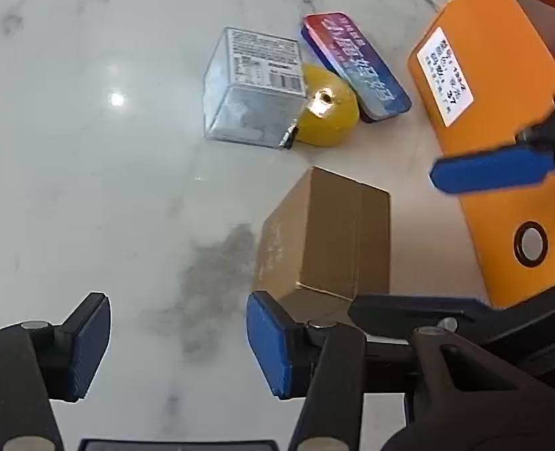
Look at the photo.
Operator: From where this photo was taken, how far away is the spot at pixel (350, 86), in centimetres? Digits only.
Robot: 32.4
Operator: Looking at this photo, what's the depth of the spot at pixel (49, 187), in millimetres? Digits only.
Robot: 230
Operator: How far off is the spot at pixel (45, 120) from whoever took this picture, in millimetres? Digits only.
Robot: 244
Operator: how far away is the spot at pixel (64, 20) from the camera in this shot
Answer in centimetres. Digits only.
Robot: 27.8
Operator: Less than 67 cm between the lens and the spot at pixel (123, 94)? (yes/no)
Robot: Yes.
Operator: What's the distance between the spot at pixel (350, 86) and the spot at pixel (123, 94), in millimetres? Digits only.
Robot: 149
